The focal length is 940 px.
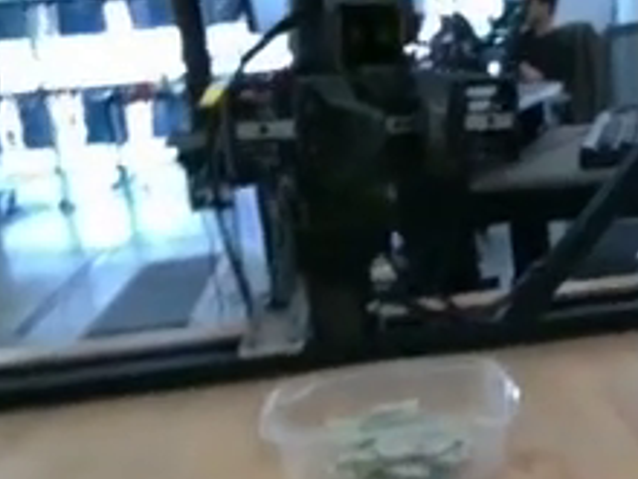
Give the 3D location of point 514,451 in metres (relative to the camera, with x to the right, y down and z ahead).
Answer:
(0.118, 0.128, 0.553)

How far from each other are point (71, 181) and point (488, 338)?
4460 mm

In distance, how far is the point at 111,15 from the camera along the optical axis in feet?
16.164

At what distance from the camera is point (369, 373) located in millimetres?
637

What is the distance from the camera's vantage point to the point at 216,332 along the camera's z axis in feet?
2.790

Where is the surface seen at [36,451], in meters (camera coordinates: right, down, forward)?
(-0.186, 0.144, 0.674)

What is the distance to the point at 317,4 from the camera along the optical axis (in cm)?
63.8

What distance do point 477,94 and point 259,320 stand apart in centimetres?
32.2

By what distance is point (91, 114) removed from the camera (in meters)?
4.977

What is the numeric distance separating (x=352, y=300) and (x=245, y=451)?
17.8 centimetres

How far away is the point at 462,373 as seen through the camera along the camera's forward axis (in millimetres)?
595

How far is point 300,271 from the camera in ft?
2.479

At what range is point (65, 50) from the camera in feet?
16.348

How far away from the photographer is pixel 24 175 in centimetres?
503.3

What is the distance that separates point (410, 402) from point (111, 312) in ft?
10.543

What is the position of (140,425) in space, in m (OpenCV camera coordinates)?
(-0.122, 0.133, 0.696)

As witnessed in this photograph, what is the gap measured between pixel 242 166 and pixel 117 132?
4486 millimetres
